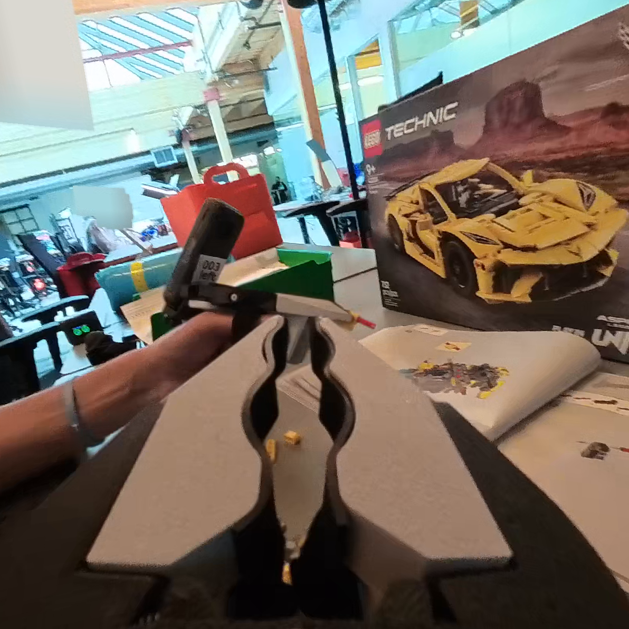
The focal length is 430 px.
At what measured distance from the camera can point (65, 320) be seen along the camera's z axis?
0.92 metres

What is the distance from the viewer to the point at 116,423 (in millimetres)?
389

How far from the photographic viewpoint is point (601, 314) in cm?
37.8

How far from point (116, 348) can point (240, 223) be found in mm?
382

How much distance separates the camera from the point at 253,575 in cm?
22.9

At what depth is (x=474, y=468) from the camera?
77mm

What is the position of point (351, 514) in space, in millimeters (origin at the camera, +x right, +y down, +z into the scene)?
(6, 34, 67)

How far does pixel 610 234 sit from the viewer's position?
1.174 ft

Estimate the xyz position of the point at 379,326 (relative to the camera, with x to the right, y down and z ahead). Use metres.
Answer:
(0.089, 0.025, 0.604)

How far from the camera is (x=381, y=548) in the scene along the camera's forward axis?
0.206 ft

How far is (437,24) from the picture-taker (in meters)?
5.36

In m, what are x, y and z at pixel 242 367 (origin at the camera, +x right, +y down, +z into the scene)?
(-0.019, 0.014, 0.106)

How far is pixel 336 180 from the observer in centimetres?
389.5
